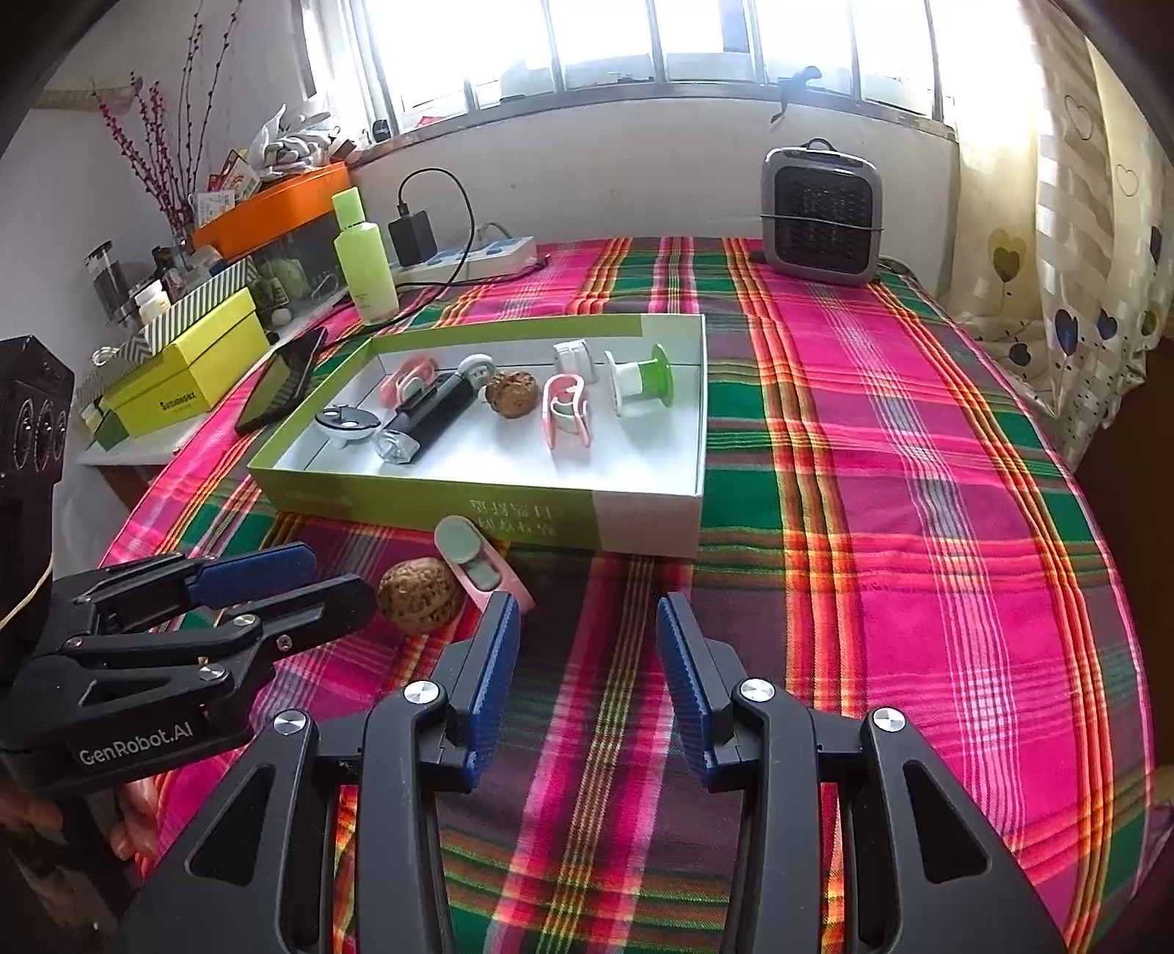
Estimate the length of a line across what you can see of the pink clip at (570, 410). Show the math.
True size ~ 2.4 cm
Endpoints: (541, 412), (588, 409)
Size in the image = sqrt((588 - 541)**2 + (412 - 409)**2) = 47 px
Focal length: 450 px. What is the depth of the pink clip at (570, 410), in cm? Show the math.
Distance from the camera = focal length * true size / size in the image = 450 * 2.4 / 47 = 23.0 cm
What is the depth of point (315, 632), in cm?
11.4
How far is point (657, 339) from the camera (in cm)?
26.1
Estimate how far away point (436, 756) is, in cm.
6.6
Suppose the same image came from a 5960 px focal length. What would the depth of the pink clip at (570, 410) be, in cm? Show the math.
Distance from the camera = focal length * true size / size in the image = 5960 * 2.4 / 47 = 304.3 cm
